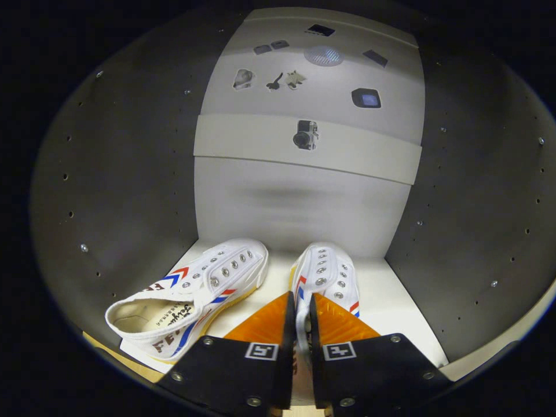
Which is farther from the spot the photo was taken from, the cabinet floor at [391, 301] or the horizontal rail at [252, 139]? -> The horizontal rail
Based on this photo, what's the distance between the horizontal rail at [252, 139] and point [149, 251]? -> Roughly 209 millimetres
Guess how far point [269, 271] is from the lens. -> Roughly 246 millimetres
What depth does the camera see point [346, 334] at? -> Roughly 76 millimetres
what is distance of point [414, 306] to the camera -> Roughly 163 millimetres
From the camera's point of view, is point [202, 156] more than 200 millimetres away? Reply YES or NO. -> YES
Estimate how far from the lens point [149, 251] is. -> Roughly 179 millimetres
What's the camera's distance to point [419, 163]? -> Roughly 221 millimetres
